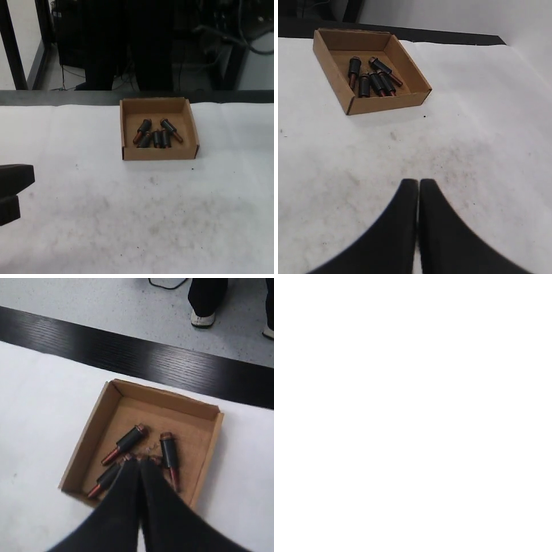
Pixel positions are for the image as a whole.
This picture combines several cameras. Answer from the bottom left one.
The cardboard box near [84, 450] — depth? A rough figure will do.
Answer:
36 cm
Range to the spot at [221, 467]? A rough figure will do.
Answer:
33 cm
From the camera, how far is the spot at [129, 419]? A rough figure will do.
Answer:
38 cm
From the camera's point of view, is the spot at [209, 411] more than 70 cm away? Reply YES or NO.
Answer:
NO
